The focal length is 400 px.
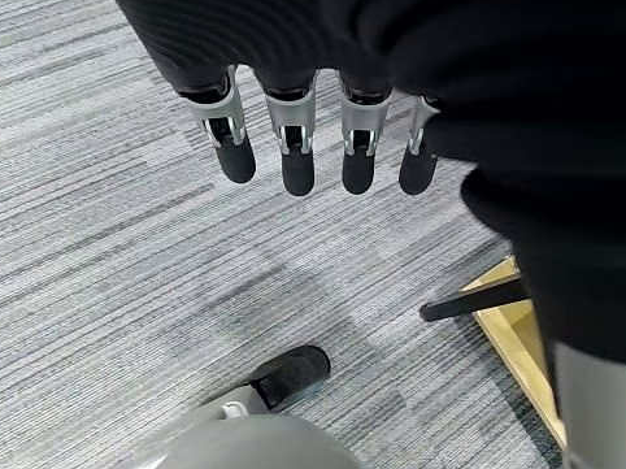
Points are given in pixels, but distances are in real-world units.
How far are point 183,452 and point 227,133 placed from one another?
0.121m

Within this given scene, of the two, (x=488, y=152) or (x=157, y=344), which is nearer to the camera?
(x=488, y=152)

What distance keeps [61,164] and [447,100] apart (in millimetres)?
656

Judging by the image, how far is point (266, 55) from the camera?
88mm

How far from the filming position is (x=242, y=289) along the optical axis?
0.583m

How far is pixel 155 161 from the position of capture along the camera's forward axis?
2.043 ft

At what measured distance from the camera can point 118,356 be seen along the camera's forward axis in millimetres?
528

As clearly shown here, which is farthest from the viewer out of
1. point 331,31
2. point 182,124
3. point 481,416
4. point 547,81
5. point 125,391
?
point 182,124

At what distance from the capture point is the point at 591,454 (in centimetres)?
6.9

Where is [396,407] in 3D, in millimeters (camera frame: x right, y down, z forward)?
(120, 249, 564)

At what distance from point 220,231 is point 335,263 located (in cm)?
17.9

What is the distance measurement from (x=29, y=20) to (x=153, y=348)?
1.787ft

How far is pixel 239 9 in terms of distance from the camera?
76mm

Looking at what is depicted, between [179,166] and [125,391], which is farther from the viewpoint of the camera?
[179,166]

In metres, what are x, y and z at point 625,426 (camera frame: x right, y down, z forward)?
(0.051, 0.032, 0.063)

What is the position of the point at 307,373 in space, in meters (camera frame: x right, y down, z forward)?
(-0.008, 0.188, 0.534)

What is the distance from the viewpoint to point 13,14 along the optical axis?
66.2 cm

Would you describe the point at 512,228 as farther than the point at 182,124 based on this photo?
No

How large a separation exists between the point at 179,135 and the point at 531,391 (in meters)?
0.607

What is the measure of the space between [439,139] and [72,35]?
2.531 ft

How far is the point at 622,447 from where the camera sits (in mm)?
65

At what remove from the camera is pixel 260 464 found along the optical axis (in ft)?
0.414

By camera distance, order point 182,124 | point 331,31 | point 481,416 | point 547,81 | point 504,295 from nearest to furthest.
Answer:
point 547,81
point 331,31
point 504,295
point 481,416
point 182,124
